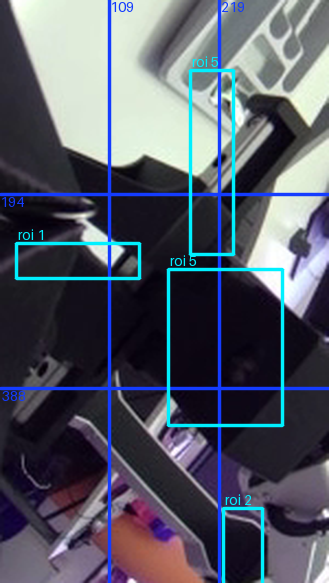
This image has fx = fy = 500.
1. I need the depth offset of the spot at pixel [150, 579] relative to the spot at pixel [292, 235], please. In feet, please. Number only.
2.1
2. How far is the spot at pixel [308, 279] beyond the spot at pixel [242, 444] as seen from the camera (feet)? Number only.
5.8
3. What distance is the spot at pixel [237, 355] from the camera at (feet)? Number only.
0.5
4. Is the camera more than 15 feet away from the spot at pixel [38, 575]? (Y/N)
N
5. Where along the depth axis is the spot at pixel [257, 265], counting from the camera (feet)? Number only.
4.2
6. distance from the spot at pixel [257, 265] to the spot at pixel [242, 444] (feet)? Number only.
3.8
